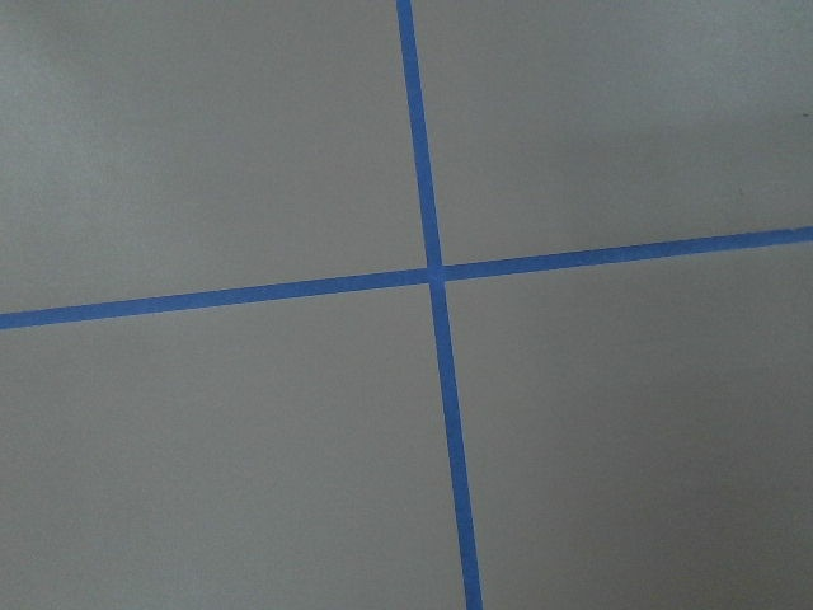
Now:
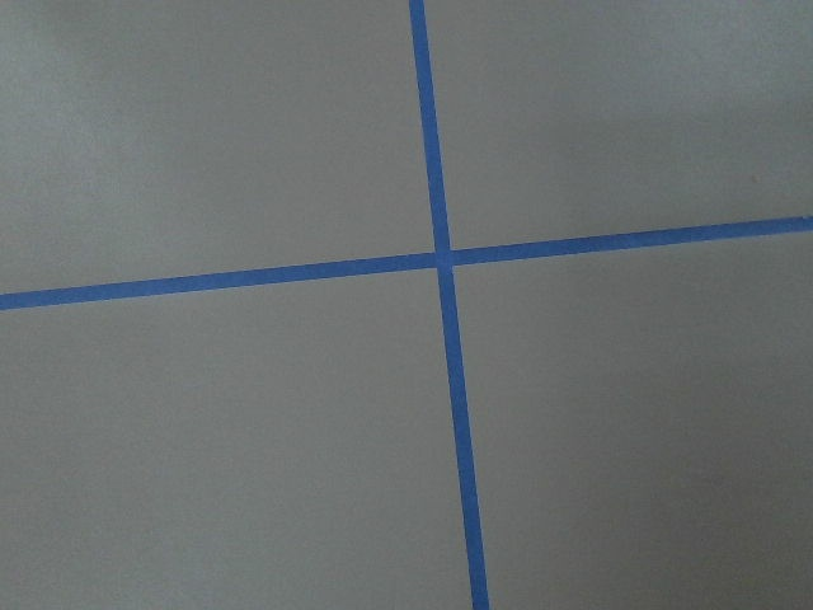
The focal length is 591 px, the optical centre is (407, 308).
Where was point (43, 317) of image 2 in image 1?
[40, 336]
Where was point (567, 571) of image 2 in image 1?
[560, 581]
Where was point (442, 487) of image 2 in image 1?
[437, 500]
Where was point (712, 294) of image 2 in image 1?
[700, 306]
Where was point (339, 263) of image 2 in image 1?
[333, 280]
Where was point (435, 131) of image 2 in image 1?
[426, 148]
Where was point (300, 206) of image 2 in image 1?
[293, 224]
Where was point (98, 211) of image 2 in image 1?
[93, 231]
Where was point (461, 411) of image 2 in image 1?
[455, 425]
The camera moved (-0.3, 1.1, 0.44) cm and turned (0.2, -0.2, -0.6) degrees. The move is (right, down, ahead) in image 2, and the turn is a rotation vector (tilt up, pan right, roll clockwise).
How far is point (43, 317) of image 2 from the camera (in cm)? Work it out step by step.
Same point in image 1: (40, 336)
Lens distortion: small
With the camera's turn undone = (40, 336) rotated by (-0.2, 0.2, 0.6) degrees = (43, 334)
Shift in y = 334 - 317 = 17 px
Pixels from centre = 334 - 308 = 26 px
Depth = (focal length * move down - pixels from centre * move ahead) / shift = (591 * 1.1 - 26 * 0.44) / 17 = (650.1 - 11.44) / 17 = 638.66 / 17 = 37.6 cm
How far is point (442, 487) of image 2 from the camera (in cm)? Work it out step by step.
Same point in image 1: (437, 500)
Lens distortion: small
With the camera's turn undone = (437, 500) rotated by (-0.2, 0.2, 0.6) degrees = (437, 503)
Shift in y = 503 - 487 = 16 px
Pixels from centre = 503 - 308 = 195 px
Depth = (focal length * move down - pixels from centre * move ahead) / shift = (591 * 1.1 - 195 * 0.44) / 16 = (650.1 - 85.8) / 16 = 564.3 / 16 = 35.3 cm
